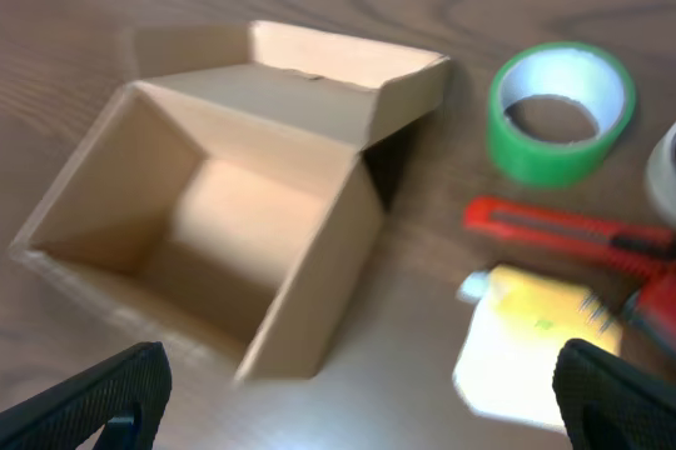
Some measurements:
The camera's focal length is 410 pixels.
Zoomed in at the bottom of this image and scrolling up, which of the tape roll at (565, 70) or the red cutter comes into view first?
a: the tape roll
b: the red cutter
b: the red cutter
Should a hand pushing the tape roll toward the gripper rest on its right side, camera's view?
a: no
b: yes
b: yes
